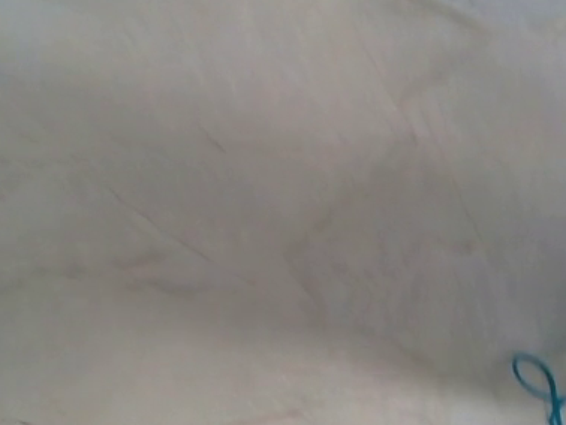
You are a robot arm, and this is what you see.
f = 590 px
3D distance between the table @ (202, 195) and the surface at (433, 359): 12.0 cm
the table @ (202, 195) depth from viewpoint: 20.9 cm
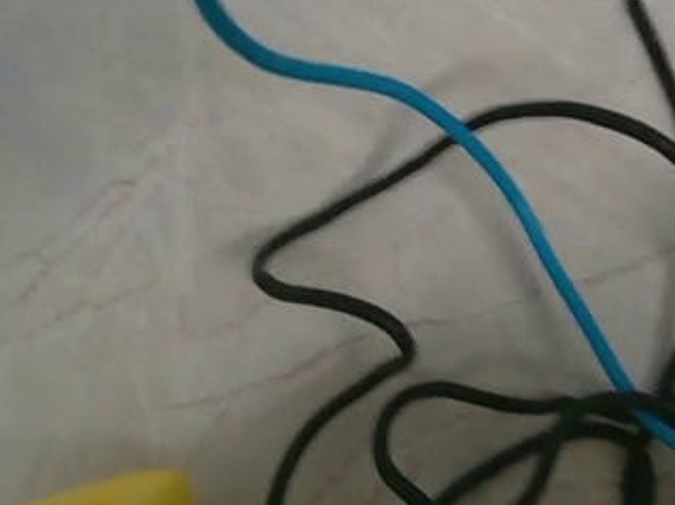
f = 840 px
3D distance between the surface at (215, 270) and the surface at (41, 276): 2.0 cm
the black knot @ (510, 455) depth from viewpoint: 9.8 cm
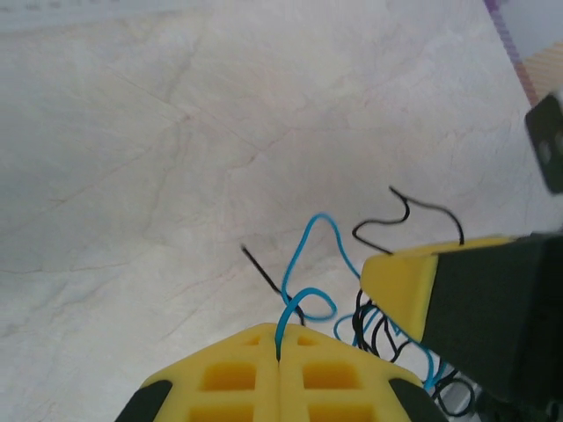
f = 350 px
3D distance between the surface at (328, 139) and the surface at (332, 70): 6.9 cm
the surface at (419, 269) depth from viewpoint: 13.4 cm
